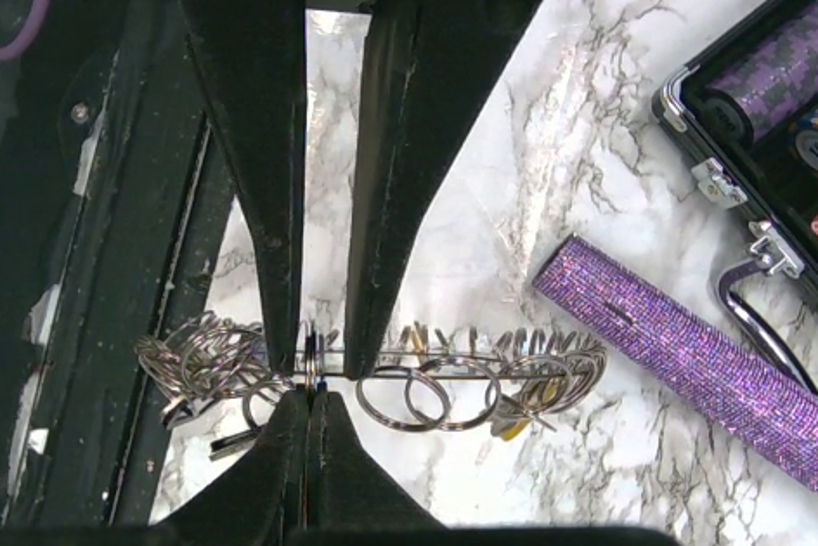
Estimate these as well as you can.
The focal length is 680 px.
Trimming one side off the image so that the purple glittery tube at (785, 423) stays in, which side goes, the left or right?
Left.
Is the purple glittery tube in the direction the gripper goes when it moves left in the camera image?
No.
